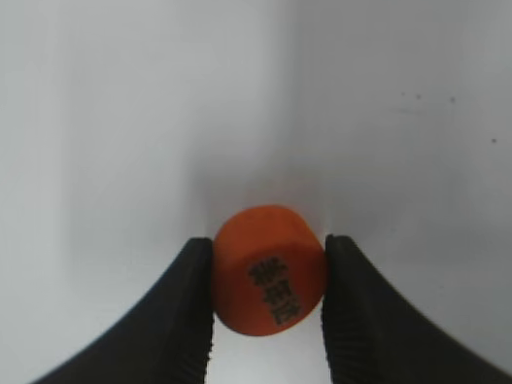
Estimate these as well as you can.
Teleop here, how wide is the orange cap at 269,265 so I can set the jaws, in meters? Close to 0.026 m.
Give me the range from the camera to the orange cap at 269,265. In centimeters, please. 10.3 cm from the camera.
